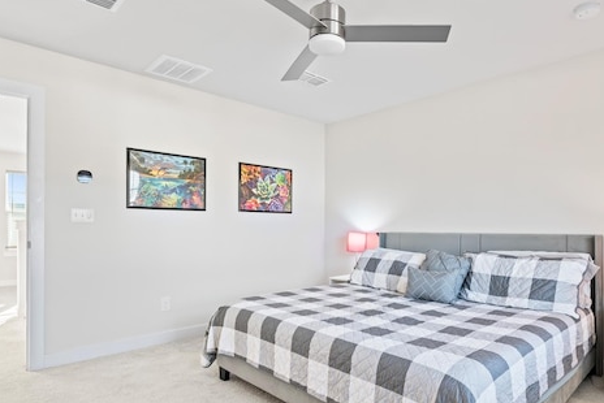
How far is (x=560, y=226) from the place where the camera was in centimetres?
314

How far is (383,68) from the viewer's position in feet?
11.4

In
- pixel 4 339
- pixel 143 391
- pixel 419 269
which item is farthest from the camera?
pixel 4 339

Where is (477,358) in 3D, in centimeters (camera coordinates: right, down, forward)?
(81, 72, 166)

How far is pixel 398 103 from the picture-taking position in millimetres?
4423

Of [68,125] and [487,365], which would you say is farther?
[68,125]

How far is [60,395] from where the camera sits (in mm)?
2688

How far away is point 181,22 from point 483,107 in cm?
279

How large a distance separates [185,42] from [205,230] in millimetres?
1931

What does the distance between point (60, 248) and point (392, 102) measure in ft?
11.8

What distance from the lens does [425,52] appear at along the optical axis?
10.3 feet

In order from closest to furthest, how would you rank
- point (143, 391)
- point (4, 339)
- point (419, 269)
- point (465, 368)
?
1. point (465, 368)
2. point (143, 391)
3. point (419, 269)
4. point (4, 339)

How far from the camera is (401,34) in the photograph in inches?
86.1

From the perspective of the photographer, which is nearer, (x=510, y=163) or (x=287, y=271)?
(x=510, y=163)

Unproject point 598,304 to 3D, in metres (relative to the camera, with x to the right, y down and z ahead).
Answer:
(2.33, 0.81, 2.79)

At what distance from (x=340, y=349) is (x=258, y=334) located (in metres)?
0.71

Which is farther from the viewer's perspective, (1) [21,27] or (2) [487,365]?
(1) [21,27]

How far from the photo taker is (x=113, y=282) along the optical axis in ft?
11.9

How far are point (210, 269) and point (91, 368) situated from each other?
1.43m

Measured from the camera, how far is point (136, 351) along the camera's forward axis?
3.61 m

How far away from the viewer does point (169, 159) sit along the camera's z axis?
4.02m

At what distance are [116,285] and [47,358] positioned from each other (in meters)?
0.75

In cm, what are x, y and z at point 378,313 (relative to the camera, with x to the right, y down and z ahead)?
(53, 78, 255)
